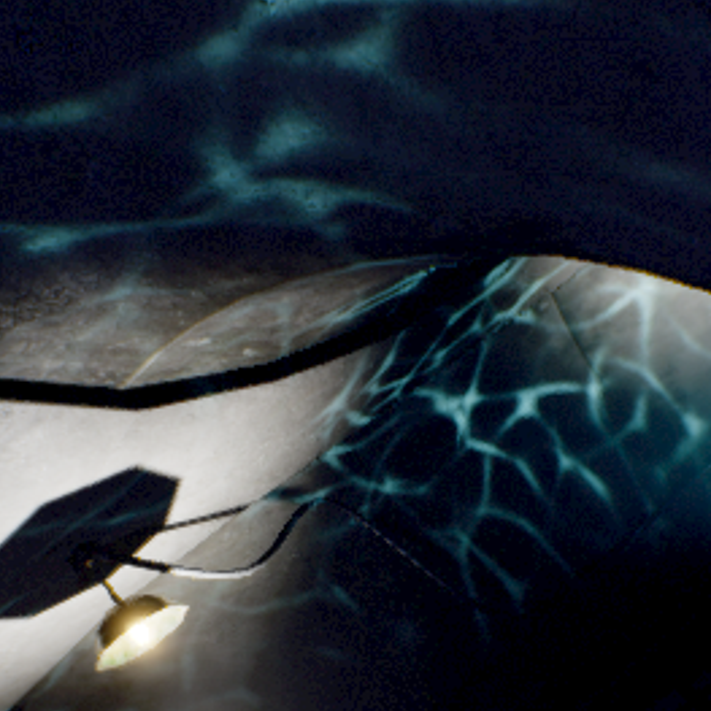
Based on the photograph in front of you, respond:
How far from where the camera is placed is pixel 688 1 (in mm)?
1388

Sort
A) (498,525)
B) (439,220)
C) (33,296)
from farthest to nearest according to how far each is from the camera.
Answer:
(498,525) → (33,296) → (439,220)

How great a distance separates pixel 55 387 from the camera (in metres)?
2.98

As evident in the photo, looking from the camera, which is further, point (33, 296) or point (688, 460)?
point (688, 460)

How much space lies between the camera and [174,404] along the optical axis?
344 centimetres

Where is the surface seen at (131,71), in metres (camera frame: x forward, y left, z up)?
(1.76, 0.42, 0.50)

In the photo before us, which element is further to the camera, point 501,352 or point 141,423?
point 501,352

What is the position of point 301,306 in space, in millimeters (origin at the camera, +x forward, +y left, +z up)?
(3398, 210, 149)

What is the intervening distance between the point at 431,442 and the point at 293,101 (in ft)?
13.7

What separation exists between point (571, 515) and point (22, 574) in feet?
13.5

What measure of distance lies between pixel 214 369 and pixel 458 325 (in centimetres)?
170

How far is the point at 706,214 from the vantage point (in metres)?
1.72

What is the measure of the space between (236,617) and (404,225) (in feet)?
12.7

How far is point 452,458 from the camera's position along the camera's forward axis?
5940mm

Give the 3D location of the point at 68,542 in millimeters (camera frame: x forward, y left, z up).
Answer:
(3688, 1265, -835)

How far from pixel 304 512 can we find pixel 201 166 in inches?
134

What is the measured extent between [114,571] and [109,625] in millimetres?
778

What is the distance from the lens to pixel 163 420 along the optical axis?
3.47m

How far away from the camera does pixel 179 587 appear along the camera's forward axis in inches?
200

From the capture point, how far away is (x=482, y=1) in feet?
4.97

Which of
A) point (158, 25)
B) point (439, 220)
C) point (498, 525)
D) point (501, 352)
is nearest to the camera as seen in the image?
point (158, 25)

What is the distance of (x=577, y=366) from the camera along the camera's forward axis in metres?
6.24

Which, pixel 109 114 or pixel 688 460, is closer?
pixel 109 114
